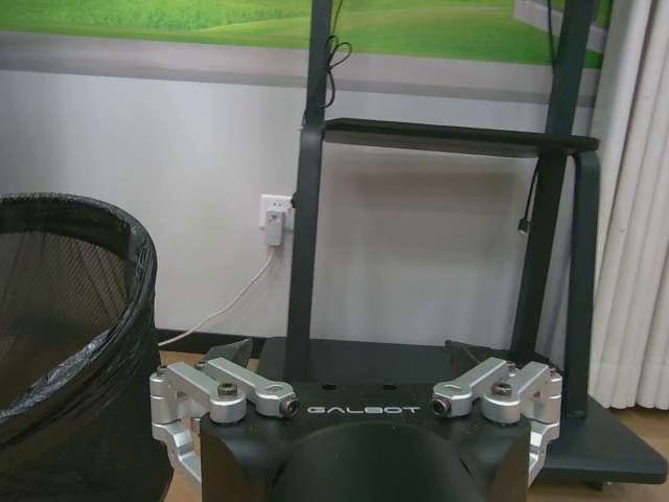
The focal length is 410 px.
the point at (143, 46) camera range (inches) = 37.6
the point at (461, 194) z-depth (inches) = 39.4
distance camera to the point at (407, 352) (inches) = 38.6
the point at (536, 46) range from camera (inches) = 36.8
